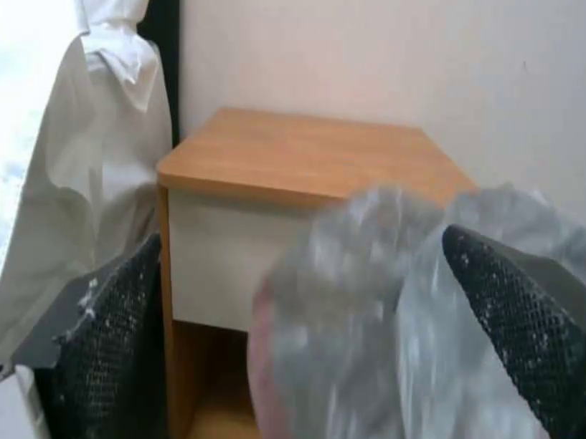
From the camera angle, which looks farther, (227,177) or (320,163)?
(320,163)

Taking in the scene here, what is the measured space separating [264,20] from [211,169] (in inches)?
13.27

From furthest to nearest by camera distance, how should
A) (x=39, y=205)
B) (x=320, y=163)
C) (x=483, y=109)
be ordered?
(x=483, y=109), (x=320, y=163), (x=39, y=205)

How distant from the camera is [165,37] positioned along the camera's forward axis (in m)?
0.634

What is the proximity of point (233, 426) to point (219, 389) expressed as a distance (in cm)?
6.8

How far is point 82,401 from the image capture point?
7.4cm

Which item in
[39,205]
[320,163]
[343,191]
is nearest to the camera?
[39,205]

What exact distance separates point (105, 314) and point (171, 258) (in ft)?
1.236

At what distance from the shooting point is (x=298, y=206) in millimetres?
410

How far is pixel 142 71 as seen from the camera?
468 millimetres

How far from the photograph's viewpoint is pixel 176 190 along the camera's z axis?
16.30 inches

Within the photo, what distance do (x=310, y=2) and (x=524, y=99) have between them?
0.433 m

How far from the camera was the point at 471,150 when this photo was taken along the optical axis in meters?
0.714

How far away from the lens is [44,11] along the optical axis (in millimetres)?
124

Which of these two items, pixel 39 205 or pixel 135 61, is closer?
pixel 39 205

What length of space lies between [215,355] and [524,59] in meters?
0.739

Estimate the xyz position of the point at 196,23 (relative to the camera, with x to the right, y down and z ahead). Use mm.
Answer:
(-187, -286, 657)

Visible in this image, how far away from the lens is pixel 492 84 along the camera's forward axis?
673 mm

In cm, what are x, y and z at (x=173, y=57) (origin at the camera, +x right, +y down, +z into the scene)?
(-23.1, -23.7, 65.8)

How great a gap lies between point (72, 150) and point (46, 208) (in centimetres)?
3.4

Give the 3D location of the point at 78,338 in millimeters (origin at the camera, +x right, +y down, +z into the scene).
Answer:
(-47, 20, 74)

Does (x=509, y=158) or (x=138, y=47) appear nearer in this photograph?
(x=138, y=47)

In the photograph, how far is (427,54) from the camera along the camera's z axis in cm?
66.1
